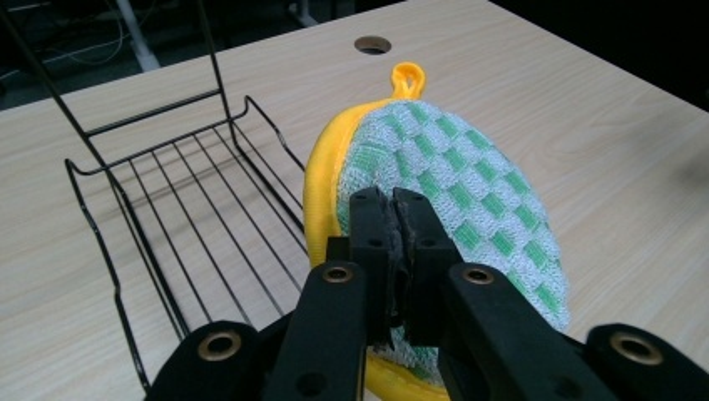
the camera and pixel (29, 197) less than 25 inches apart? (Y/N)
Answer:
Y
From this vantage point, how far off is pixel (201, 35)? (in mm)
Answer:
~1737 millimeters
